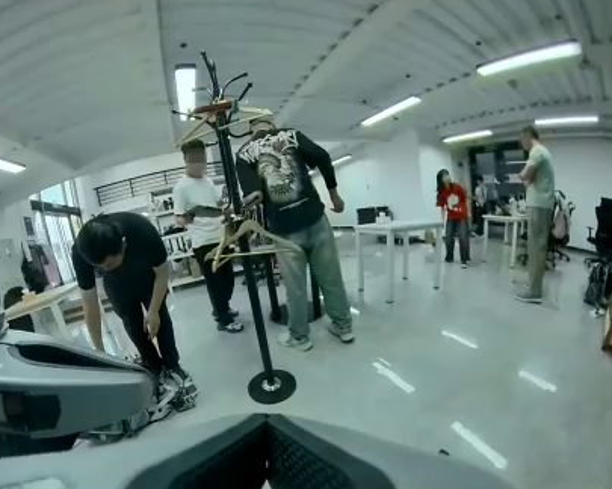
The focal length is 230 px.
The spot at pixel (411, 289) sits 8.4 ft from the camera.
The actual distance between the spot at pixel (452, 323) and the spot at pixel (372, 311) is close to 2.3 ft.
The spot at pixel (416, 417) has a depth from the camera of 2.8 ft.
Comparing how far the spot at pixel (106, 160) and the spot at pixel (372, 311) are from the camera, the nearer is the spot at pixel (372, 311).
